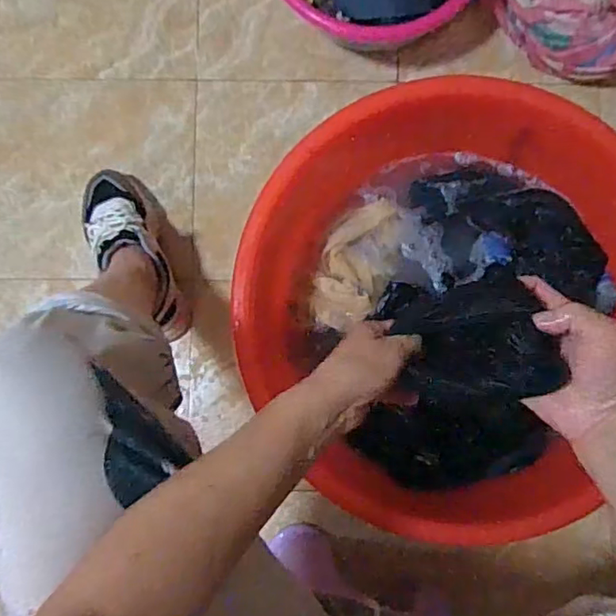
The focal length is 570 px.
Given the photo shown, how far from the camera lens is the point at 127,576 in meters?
0.324

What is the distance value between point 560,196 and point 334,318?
34.1 cm

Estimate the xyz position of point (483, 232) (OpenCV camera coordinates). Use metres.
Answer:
(0.239, -0.099, 0.757)

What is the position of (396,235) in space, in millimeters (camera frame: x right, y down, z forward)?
(123, -95, 768)

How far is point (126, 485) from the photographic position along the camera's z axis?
377 mm

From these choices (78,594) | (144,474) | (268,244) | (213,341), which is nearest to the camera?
(78,594)

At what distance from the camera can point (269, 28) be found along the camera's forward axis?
87.6cm

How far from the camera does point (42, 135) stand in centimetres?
86.8

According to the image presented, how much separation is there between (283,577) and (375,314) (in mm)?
382

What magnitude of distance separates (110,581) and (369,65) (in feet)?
2.553

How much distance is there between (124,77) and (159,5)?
11.9cm

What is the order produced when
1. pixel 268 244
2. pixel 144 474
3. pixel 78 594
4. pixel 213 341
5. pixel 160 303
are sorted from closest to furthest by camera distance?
pixel 78 594, pixel 144 474, pixel 268 244, pixel 160 303, pixel 213 341

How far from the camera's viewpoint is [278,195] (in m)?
0.641

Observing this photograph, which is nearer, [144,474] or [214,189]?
[144,474]

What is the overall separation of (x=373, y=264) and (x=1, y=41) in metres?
0.635

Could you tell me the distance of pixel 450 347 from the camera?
2.420ft

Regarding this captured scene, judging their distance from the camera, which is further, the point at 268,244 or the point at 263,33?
the point at 263,33

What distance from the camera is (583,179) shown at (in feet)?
2.303

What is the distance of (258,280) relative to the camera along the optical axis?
0.663 metres

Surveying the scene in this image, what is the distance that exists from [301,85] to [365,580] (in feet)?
2.302

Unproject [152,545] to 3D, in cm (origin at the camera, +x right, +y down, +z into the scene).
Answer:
(-9.1, 14.3, 33.7)

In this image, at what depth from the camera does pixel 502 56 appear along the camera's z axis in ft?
2.779

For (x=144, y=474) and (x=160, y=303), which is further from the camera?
(x=160, y=303)
